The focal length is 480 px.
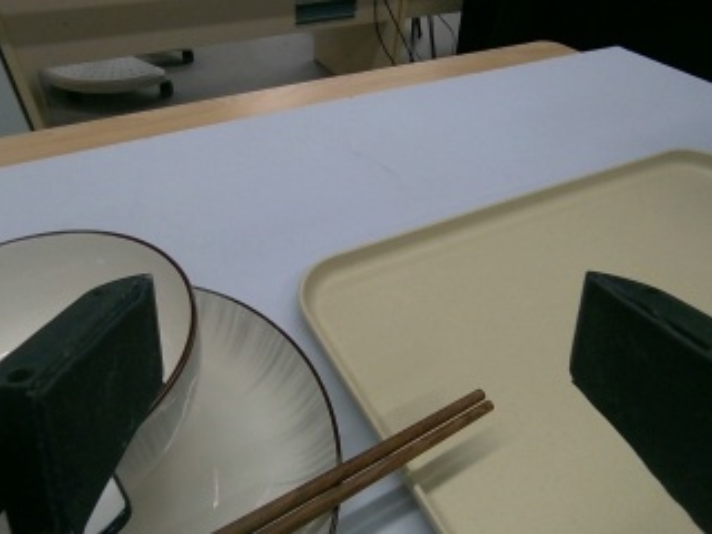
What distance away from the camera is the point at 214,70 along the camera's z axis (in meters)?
1.937

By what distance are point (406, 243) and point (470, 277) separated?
44 mm

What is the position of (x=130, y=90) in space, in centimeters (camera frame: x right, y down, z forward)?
(-79.9, -62.6, 164.1)

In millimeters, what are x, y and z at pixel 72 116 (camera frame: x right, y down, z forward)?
(-981, -520, 1586)

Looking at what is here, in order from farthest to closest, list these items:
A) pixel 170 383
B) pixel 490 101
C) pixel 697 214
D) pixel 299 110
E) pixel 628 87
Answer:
pixel 628 87, pixel 490 101, pixel 299 110, pixel 697 214, pixel 170 383

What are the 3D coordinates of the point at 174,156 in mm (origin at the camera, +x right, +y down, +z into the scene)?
(-146, -89, 377)

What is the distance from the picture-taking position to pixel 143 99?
1.714 meters

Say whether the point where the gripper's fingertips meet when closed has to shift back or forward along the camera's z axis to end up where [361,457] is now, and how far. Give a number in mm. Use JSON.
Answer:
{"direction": "forward", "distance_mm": 60}

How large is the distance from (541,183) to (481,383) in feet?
0.673

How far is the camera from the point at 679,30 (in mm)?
894

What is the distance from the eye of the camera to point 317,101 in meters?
0.504

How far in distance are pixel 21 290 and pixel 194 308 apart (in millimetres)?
83

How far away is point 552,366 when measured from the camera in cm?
25.5

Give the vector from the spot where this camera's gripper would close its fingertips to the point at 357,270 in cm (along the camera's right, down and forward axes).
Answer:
(0.0, -0.6, 17.9)

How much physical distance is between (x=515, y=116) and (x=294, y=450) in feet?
1.291

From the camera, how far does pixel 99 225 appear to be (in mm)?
307

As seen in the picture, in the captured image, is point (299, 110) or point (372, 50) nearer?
point (299, 110)

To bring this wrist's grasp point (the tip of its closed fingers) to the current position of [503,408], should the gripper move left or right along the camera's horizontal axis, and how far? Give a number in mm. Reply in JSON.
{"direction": "right", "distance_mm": 69}

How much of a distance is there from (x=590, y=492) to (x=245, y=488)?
0.143 m

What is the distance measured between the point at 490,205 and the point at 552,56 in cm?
42.7

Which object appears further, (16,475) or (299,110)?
(299,110)

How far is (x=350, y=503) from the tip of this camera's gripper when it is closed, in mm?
121

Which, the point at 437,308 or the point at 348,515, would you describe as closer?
the point at 348,515

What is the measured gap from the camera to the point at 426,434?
0.635 ft

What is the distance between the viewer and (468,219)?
0.331 meters

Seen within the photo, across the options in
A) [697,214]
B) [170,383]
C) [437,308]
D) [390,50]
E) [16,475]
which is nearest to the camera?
[16,475]

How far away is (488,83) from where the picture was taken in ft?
1.742
